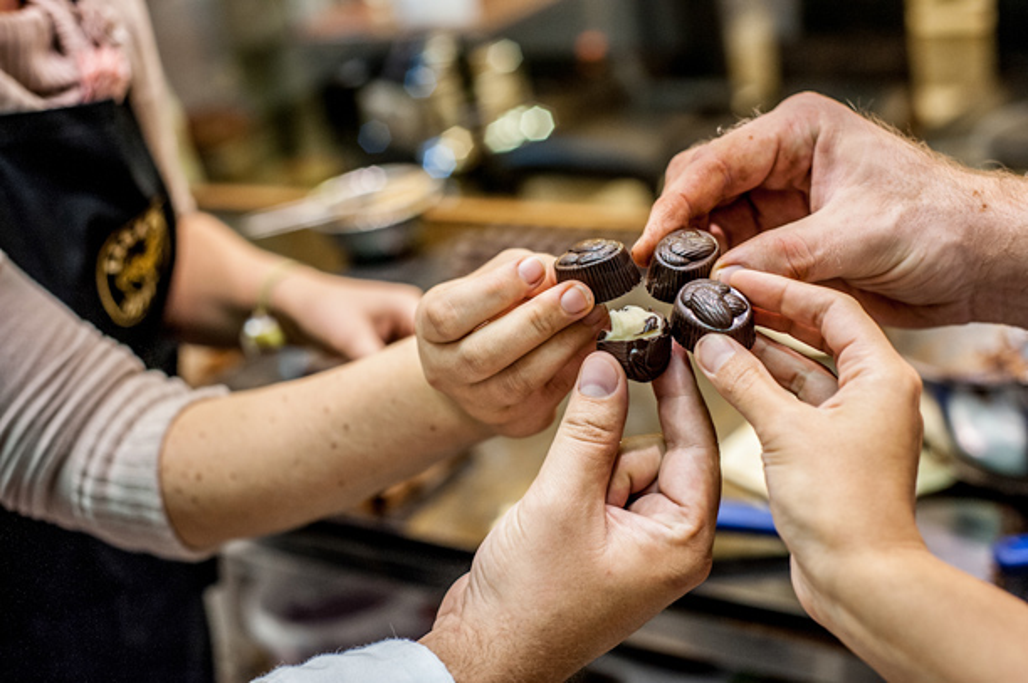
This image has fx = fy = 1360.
The true length of the round chocolate praline at x=598, y=267, not its pixel size, is 31 mm.
The real width of the chocolate truffle at x=711, y=314 is roughly 28 mm.
